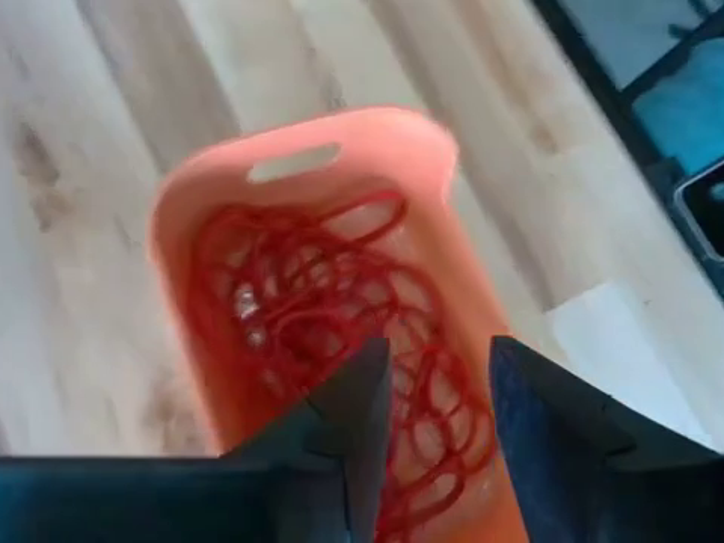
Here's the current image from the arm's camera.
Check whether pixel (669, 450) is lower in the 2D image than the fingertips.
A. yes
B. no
A
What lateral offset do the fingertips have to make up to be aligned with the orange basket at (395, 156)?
1.3 centimeters to the left
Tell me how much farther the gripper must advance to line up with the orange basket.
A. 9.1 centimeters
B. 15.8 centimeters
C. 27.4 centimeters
A
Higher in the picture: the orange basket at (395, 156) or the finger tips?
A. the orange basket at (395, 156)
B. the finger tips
A
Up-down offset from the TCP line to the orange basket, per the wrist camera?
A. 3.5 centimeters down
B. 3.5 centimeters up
B
